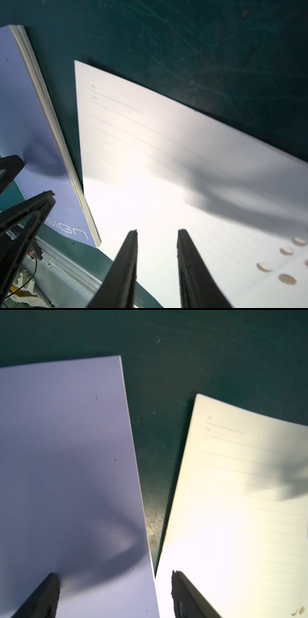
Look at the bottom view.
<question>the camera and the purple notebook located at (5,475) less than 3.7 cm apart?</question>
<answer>Nope.</answer>
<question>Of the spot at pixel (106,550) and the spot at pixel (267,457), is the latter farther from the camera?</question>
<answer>Yep.</answer>
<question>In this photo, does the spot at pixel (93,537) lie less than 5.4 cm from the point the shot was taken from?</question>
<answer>Nope.</answer>
